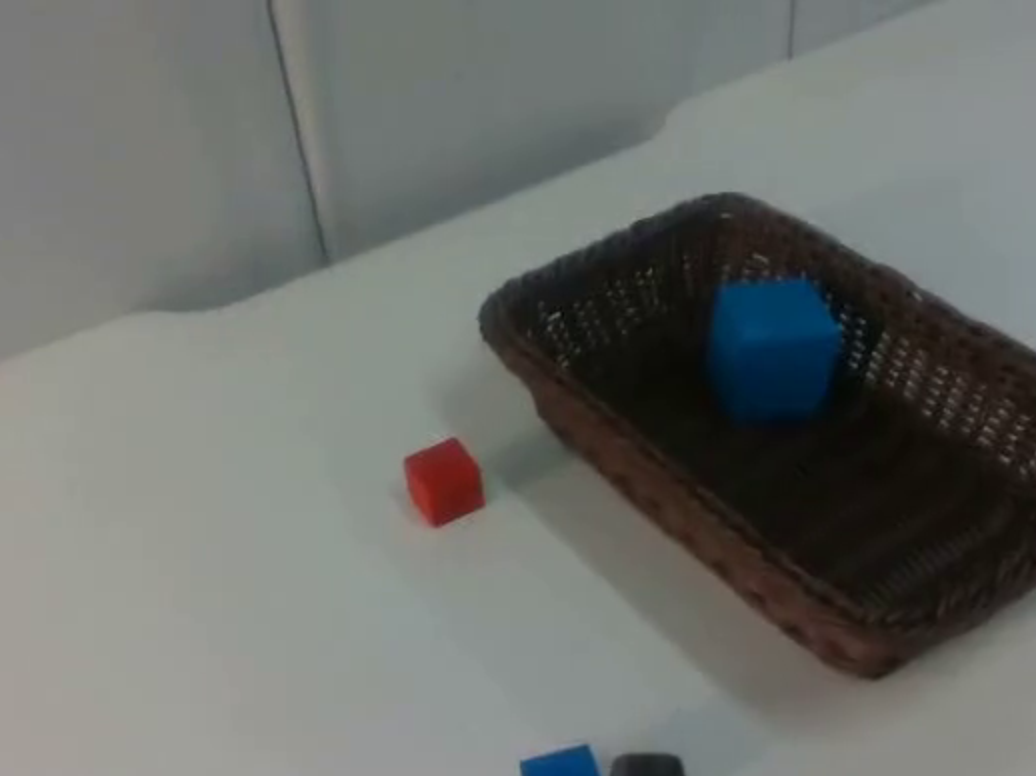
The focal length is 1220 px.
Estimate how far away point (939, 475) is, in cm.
59.5
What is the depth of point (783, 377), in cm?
60.7
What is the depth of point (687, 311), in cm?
68.9
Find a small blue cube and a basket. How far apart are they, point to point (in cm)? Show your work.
Small blue cube: pixel (775, 331), depth ≈ 59.4 cm
Basket: pixel (961, 465), depth ≈ 59.9 cm
Difference in the image plane ≈ 11.2 cm
Depth difference = 59.9 − 59.4 = 0.5 cm
Total distance = √(difference in the image plane² + depth difference²) = √(11.2² + 0.5²) = 11.2 cm
